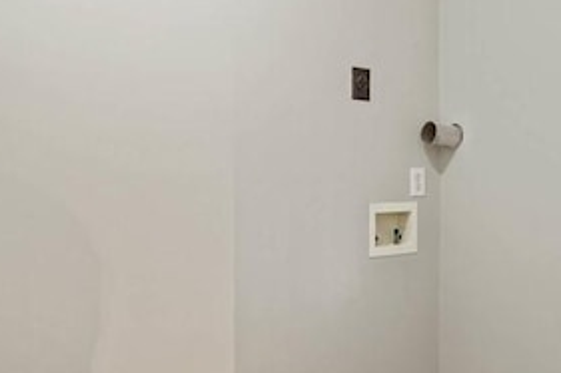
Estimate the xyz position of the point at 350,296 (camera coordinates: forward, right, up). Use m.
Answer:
(2.25, 0.29, -0.44)

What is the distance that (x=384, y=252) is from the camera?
2328 mm

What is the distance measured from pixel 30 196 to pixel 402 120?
53.9 inches

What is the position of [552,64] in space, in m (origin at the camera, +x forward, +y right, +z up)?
(1.90, 0.96, 0.43)

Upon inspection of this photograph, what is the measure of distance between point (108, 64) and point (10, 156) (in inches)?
15.1

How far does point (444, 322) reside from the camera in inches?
95.9

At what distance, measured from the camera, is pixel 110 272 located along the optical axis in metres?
1.87

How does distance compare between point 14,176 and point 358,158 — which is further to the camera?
point 358,158

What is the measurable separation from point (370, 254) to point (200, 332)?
0.73 metres

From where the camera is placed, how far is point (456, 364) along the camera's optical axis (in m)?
2.36

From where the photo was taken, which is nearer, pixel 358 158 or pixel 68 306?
pixel 68 306

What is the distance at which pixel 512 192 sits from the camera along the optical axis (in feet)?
6.80

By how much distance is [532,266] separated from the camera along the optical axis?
1.99m

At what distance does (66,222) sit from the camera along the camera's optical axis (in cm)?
183

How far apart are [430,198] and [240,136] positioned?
2.95 ft

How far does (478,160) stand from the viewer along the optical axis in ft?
7.36

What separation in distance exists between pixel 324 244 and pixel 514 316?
2.57 feet

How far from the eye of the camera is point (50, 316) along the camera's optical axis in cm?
181

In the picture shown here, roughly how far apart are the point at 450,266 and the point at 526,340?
0.49 metres

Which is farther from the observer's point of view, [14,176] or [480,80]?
[480,80]

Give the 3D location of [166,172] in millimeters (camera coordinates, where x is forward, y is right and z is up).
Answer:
(1945, -345, 41)
